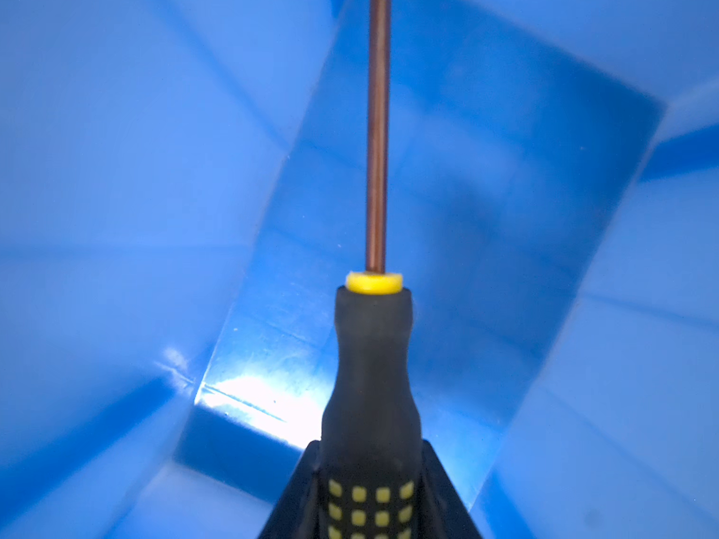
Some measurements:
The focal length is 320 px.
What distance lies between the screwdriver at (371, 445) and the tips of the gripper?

About 2.8 cm from the screwdriver at (371, 445).

